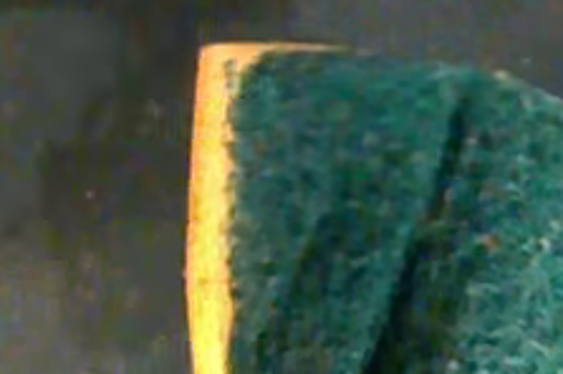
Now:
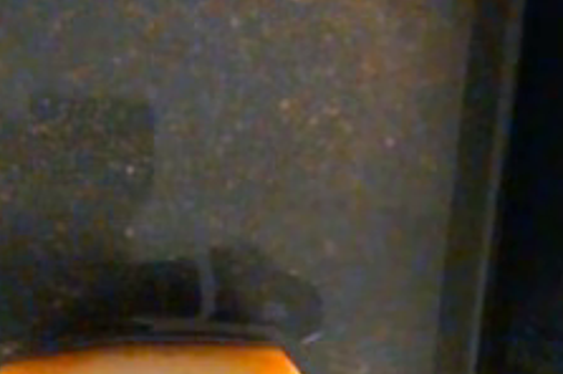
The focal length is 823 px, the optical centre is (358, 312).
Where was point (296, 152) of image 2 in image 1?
out of view
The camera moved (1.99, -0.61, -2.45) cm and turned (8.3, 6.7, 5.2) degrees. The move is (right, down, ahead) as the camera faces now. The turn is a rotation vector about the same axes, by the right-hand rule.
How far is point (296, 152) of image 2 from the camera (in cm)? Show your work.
Match in image 1: out of view, so can't triangulate
Depth by eye ≈ 16.8 cm
